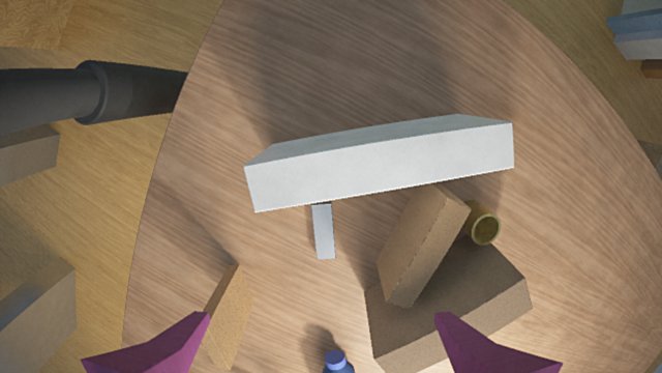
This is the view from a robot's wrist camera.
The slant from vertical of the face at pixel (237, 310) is 0 degrees.
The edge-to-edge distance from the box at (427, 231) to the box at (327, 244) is 0.052 m.
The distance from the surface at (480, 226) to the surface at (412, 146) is 0.200 m.
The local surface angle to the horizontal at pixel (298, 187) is 0 degrees.
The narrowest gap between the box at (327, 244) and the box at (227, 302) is 0.105 m.
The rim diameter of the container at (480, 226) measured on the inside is 0.033 m.
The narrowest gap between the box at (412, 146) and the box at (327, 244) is 0.038 m.
